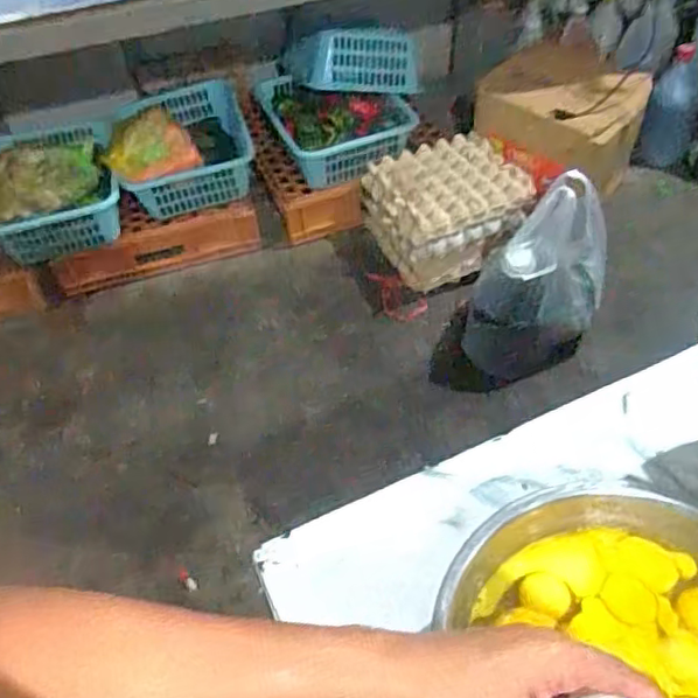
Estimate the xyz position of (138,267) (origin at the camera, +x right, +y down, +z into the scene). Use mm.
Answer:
(-485, -187, 1672)

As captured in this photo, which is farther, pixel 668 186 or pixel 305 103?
pixel 668 186

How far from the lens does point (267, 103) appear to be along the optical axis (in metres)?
1.61

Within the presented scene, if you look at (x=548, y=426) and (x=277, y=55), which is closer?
(x=548, y=426)

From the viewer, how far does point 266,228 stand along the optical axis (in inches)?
68.86

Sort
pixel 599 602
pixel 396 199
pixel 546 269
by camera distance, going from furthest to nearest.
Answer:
1. pixel 396 199
2. pixel 546 269
3. pixel 599 602

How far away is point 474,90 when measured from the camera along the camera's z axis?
5.996 ft

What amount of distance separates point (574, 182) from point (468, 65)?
1.964ft

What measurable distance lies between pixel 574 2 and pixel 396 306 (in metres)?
0.83

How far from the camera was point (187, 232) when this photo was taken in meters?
1.71

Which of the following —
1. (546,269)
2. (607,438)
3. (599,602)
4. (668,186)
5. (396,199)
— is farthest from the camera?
(668,186)

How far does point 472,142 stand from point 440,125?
0.12 meters

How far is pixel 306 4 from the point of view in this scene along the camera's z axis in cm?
145.4

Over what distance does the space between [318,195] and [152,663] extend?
155.2 centimetres

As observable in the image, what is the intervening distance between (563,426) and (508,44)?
1.43m

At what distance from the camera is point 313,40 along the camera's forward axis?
1.54 meters

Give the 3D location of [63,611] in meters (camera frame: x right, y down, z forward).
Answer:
(-0.124, 0.114, 0.315)

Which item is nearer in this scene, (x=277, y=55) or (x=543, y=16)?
(x=277, y=55)

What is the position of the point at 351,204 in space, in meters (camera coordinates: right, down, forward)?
(0.007, -0.358, 1.805)

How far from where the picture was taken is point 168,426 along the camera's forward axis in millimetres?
1547

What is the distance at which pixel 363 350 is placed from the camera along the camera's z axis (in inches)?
66.11

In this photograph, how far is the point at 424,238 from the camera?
160.5 cm

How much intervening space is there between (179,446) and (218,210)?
21.75 inches
